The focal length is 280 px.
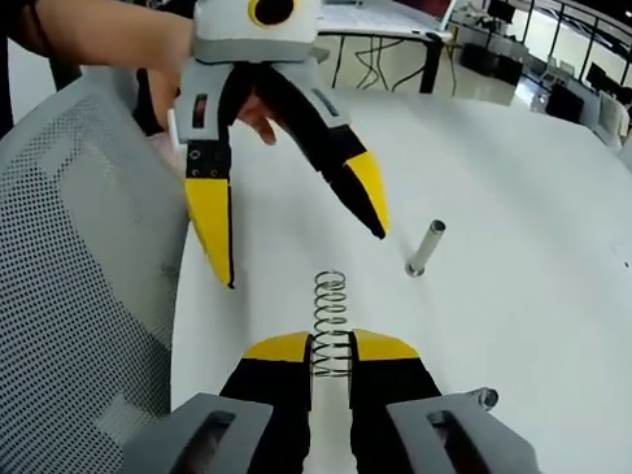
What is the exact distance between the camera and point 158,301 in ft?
0.653

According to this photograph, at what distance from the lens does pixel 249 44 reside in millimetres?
125

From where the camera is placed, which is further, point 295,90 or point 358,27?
point 358,27

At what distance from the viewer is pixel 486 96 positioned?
276.1cm

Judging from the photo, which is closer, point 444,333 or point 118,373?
point 118,373

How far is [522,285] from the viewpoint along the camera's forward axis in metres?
0.214

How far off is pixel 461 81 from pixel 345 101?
374.2 centimetres

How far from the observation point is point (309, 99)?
0.483ft

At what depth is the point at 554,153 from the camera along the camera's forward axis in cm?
40.4

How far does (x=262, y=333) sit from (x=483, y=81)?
184.25 inches

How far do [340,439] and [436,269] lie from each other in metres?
0.161

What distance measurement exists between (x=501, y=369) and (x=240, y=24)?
29.6 centimetres

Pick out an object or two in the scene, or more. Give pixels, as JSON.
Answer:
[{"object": "spring", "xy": [331, 303]}, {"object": "grey mesh chair", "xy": [38, 298]}]

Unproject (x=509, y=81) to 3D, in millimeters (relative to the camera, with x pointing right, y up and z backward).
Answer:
(3314, 2578, -3264)

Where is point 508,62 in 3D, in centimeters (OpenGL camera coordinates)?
(321.3, 281.4, -304.6)

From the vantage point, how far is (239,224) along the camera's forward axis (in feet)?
0.829

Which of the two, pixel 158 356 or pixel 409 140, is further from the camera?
pixel 409 140

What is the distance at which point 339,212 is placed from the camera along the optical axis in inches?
10.52
